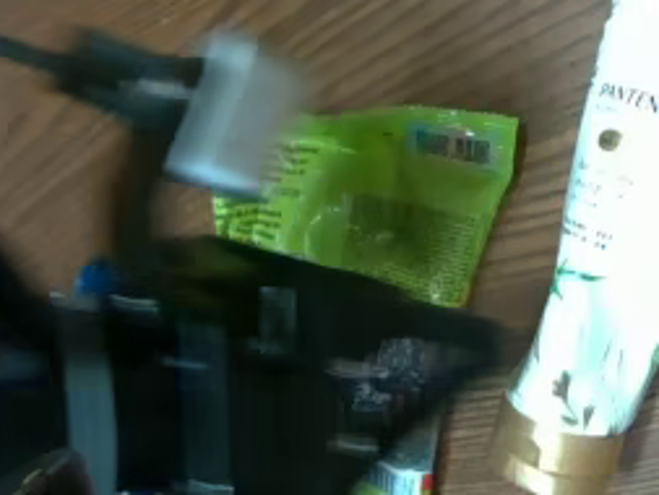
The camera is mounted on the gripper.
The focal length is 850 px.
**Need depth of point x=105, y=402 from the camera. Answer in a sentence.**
From where the picture was taken, point x=105, y=402 is about 22.5 cm away.

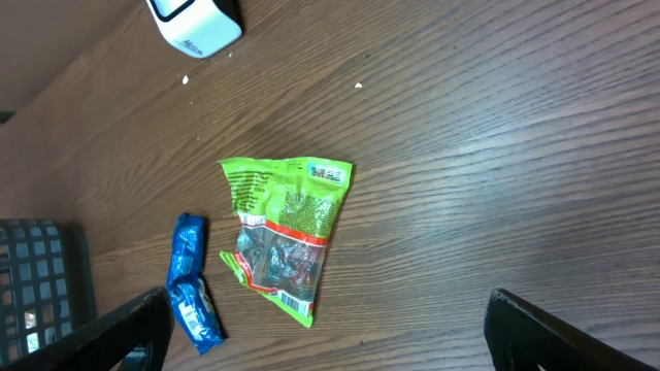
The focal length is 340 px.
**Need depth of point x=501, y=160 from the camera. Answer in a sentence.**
From where the picture was taken, point x=501, y=160 is about 28.5 cm away.

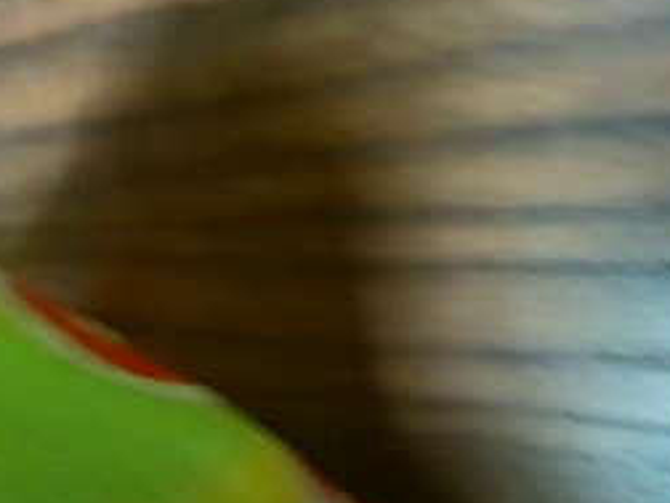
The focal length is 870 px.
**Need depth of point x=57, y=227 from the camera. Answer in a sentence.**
From where the picture was taken, point x=57, y=227 is about 10.8 cm away.

